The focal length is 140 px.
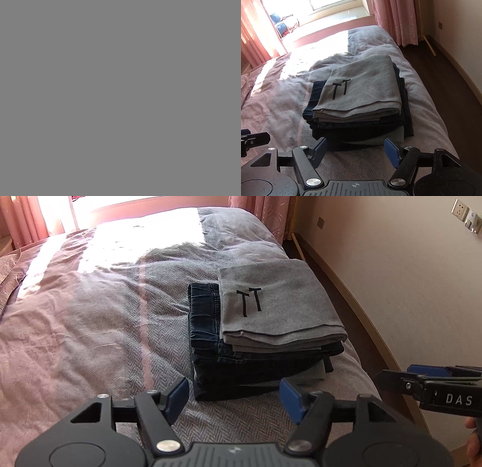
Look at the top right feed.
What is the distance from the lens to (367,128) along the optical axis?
42.4cm

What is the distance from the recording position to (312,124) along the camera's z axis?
43.8 cm

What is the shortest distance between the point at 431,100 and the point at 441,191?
539 millimetres

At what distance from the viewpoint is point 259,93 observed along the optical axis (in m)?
0.890

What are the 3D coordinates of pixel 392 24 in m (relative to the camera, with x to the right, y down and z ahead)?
(0.418, -0.984, 1.717)

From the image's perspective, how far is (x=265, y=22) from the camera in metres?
1.298

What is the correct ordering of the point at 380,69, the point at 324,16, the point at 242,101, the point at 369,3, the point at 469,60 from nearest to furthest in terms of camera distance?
1. the point at 380,69
2. the point at 242,101
3. the point at 469,60
4. the point at 369,3
5. the point at 324,16

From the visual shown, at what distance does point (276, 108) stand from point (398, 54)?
0.755m

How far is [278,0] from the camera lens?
165.0 cm

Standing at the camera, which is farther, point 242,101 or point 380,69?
point 242,101

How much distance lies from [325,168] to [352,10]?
2189 millimetres

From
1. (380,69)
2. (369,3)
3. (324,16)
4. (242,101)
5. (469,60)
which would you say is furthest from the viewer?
(324,16)

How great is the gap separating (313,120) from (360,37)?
745 mm

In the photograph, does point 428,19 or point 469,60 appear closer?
point 469,60

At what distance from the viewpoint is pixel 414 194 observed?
0.150ft

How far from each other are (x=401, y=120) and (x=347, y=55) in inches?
23.77

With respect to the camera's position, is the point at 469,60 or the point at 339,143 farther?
the point at 469,60

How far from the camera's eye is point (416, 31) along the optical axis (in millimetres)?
1731

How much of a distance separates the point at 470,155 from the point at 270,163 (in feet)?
4.295

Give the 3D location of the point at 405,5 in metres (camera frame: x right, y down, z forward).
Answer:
(0.528, -1.105, 1.405)

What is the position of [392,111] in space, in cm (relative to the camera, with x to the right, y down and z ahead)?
(8.2, 3.5, 36.8)

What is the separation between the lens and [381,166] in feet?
1.307

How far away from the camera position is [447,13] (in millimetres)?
1188
